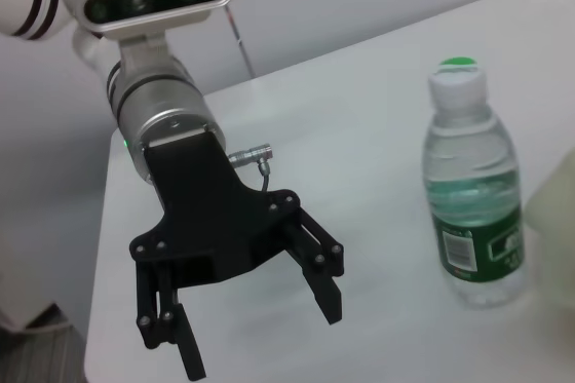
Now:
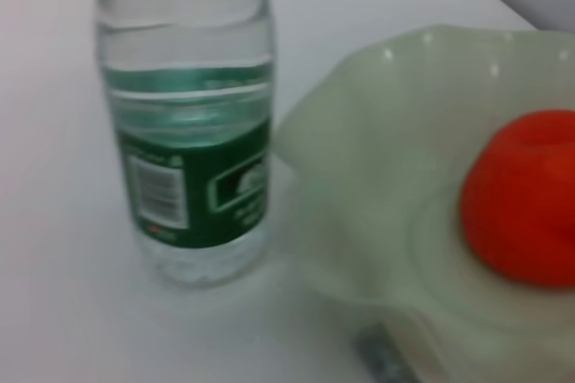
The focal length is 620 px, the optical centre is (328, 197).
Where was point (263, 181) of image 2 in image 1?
[519, 241]
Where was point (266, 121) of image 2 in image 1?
[517, 206]
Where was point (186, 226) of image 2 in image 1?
[475, 269]
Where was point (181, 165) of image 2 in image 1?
[470, 235]
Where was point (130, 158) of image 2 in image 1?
[443, 233]
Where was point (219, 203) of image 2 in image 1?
[493, 255]
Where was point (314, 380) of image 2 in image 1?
[566, 361]
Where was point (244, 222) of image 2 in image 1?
[510, 265]
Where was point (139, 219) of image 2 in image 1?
[447, 266]
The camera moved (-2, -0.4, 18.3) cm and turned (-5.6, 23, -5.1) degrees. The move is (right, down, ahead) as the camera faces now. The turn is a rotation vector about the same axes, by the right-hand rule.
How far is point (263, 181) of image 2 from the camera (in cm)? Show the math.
Match in image 1: (519, 241)
Lens distortion: small
Corrected for the turn = (519, 241) rotated by (5.6, -23, 5.1) degrees = (262, 184)
Parallax in y = 184 − 181 = 3 px, too small to triangulate
Depth by eye ≈ 24.7 cm
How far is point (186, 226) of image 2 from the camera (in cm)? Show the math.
Match in image 1: (475, 269)
Lens distortion: small
Corrected for the turn = (475, 269) rotated by (5.6, -23, 5.1) degrees = (218, 208)
Parallax in x = 218 − 186 = 32 px
Pixels from centre = 218 − 328 = -110 px
Depth = (focal length × move right − pixels from centre × move ahead) ÷ parallax = (620 × (-2) − (-110) × 18.3) ÷ 32 = (-1240 − (-2013)) ÷ 32 = 773 ÷ 32 = 24.2 cm
